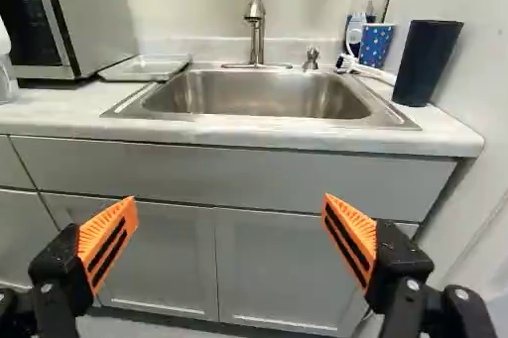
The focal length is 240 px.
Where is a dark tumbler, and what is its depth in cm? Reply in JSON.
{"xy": [431, 42], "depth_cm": 44.6}
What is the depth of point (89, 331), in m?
0.84
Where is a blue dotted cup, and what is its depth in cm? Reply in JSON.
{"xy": [378, 34], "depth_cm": 70.1}
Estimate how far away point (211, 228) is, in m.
0.60
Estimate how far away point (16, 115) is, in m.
0.51
